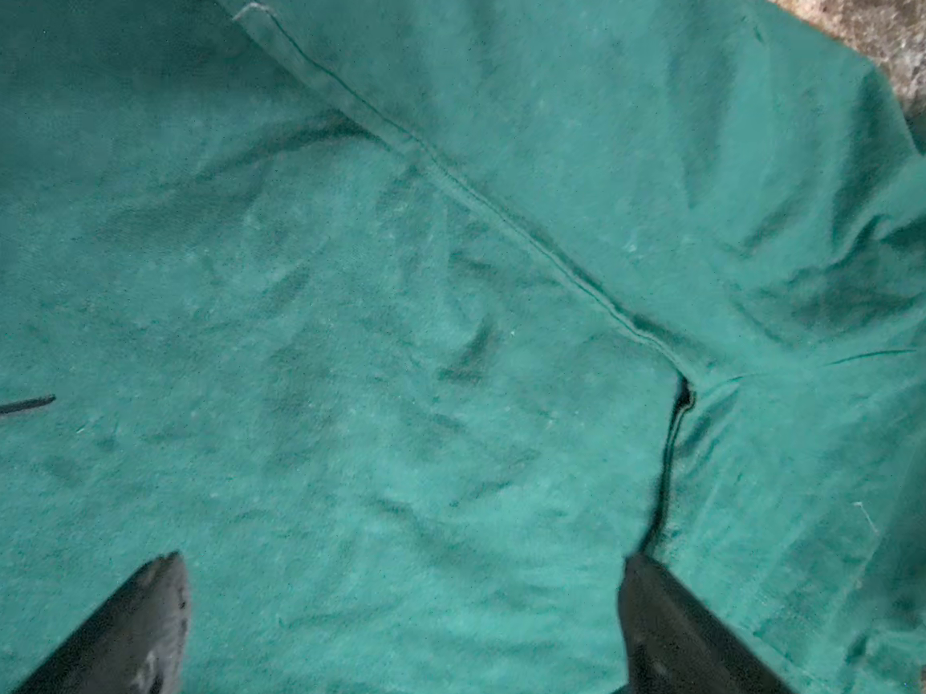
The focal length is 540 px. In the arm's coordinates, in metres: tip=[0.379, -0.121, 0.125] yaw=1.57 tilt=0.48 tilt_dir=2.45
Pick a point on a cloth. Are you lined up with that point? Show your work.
Cloth: at (347, 170)
Going straight down, the gripper lands at: (296, 393)
Offset right in the picture ≈ 0.019 m
Offset up in the picture ≈ 0.074 m
Picture right, in the arm's axes = (cos(yaw), sin(yaw)) = (cos(1.57), sin(1.57)) = (0.001, 1.000)
Picture up, in the arm's axes = (-sin(yaw), cos(yaw)) = (-1.000, 0.001)
Move = offset right × picture right + offset up × picture up = 0.019 × (0.001, 1.000) + 0.074 × (-1.000, 0.001) = (-0.074, 0.019) m
New position = tip + move = (0.379, -0.121) + (-0.074, 0.019) = (0.305, -0.102) m
Distance to move = √((-0.074)² + 0.019²) = 0.076 m
Lined up (within 0.02 m)? 0.076 ≥ 0.02, so no
